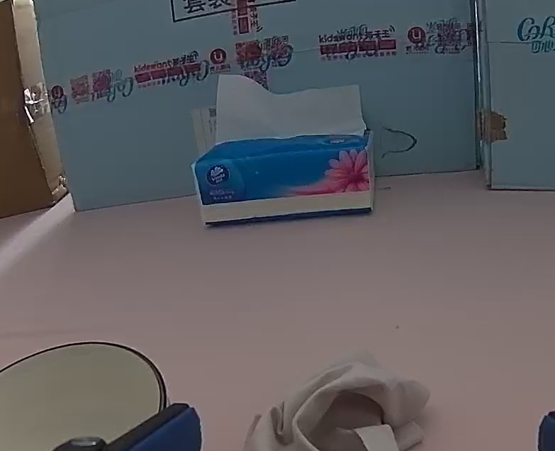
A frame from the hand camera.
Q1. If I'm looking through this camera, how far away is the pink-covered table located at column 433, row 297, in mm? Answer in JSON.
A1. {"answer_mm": 315}

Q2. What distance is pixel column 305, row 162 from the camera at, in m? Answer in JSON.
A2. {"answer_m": 0.441}

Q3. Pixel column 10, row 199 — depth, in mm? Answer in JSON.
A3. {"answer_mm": 661}

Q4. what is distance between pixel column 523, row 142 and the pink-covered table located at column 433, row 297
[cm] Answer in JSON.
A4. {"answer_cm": 21.1}

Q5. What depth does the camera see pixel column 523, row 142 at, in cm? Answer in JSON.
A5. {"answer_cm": 43.5}

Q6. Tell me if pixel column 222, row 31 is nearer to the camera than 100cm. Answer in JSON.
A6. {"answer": true}

